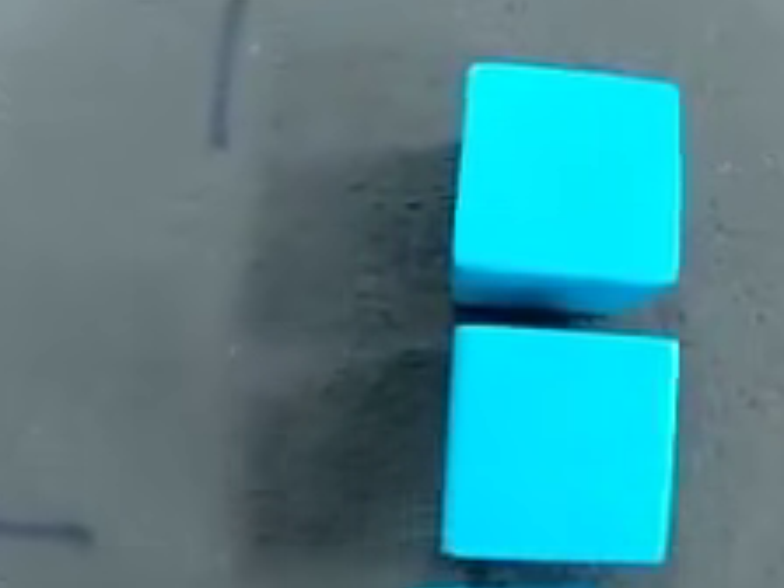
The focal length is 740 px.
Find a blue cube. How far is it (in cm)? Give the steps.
Position in the image: (568, 187)
Edge pixels: (460, 182), (680, 198)
Apparent size = sqrt((680 - 460)**2 + (198 - 182)**2) = 221 px
Real size ~ 2.9 cm
Depth = focal length * real size / apparent size = 740 * 2.9 / 221 = 9.7 cm
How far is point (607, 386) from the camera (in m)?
0.09
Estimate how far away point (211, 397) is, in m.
0.12
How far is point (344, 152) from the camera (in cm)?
12.2
